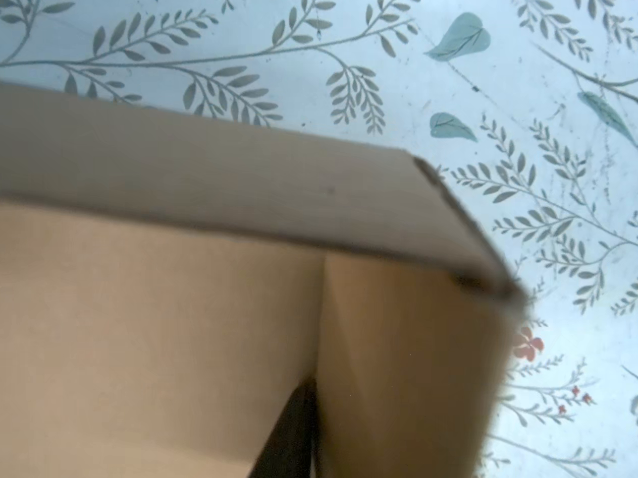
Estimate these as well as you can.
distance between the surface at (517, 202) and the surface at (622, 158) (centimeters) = 6.1
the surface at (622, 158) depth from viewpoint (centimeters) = 14.9
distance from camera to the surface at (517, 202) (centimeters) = 14.7
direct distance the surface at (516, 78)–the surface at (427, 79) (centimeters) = 4.4
